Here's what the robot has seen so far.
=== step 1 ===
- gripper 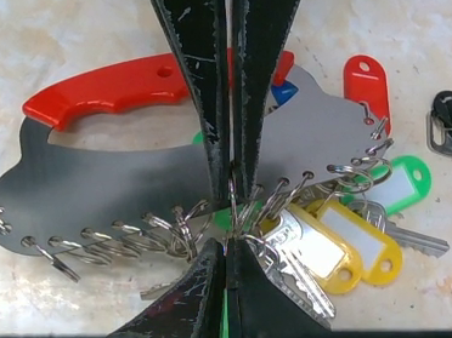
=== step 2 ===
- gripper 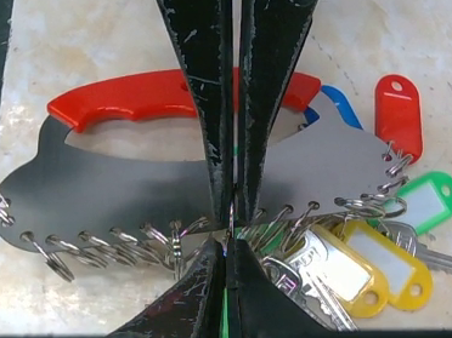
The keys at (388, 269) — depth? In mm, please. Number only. 197
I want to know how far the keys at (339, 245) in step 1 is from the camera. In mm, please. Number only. 198
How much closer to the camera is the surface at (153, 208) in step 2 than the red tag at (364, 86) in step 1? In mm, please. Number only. 63
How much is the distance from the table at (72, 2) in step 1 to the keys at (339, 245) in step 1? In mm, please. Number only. 162
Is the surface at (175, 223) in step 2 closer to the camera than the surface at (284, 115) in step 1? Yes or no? Yes
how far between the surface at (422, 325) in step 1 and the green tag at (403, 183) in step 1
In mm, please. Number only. 63
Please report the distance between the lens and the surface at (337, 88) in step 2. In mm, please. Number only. 224
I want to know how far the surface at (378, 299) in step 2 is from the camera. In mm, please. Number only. 193
